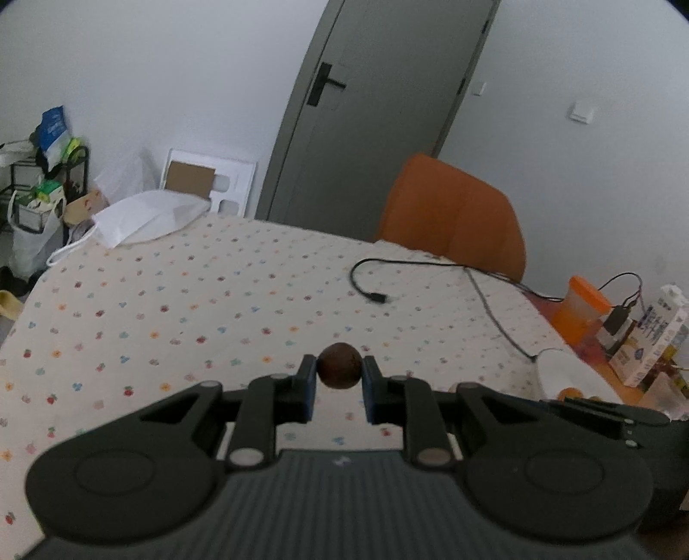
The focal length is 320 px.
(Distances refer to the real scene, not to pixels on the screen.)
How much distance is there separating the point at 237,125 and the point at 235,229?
123.5 centimetres

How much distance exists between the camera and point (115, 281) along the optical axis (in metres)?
0.230

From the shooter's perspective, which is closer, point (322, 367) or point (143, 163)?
point (322, 367)

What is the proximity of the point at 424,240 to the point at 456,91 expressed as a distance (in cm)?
130.0

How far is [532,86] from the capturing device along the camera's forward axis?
101.9 centimetres

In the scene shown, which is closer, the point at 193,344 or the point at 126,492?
the point at 126,492

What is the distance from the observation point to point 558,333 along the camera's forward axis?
46.7cm

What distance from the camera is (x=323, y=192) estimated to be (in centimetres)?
164.0

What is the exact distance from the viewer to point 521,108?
43.20 inches

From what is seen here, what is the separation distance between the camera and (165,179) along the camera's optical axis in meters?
1.314

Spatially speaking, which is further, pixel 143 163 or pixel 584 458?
pixel 143 163

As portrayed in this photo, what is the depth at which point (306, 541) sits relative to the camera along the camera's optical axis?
0.037 m

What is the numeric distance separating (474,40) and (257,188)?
1.489 meters

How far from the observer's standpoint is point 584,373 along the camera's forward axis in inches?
12.80

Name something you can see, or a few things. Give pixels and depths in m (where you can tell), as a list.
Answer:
- orange chair (452, 220): 0.767 m
- flower-print tablecloth (172, 310): 0.233 m
- small round brown fruit (339, 376): 0.139 m
- orange cup (581, 306): 0.443 m
- black cable (375, 297)
- white bag (147, 220): 0.282 m

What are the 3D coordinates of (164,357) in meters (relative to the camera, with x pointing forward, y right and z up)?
(0.193, -0.122, -0.049)

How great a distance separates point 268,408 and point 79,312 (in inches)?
8.29

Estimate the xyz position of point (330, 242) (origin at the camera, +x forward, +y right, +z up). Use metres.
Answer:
(0.453, -0.015, 0.064)
